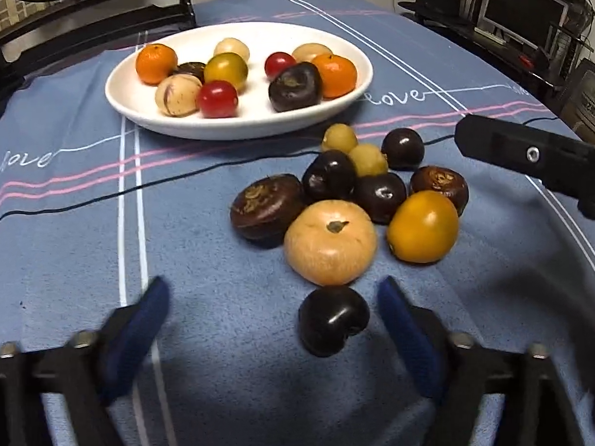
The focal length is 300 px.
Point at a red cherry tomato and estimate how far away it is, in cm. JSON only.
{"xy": [217, 99], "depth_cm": 21.3}
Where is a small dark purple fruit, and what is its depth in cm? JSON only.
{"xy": [333, 313], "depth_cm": 11.2}
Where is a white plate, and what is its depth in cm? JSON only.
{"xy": [127, 94], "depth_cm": 25.1}
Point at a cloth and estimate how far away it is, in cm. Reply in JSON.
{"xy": [236, 425], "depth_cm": 9.6}
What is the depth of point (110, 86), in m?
0.23
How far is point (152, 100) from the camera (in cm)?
26.1
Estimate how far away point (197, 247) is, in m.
0.16
